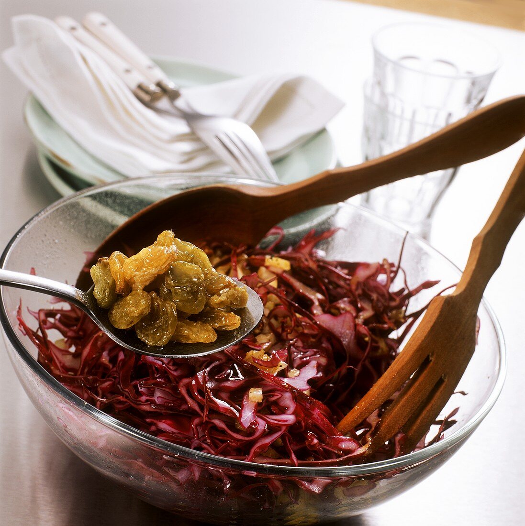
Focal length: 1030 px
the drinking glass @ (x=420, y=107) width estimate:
70 mm
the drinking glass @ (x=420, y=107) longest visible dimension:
128 mm
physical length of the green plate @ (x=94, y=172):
177 mm
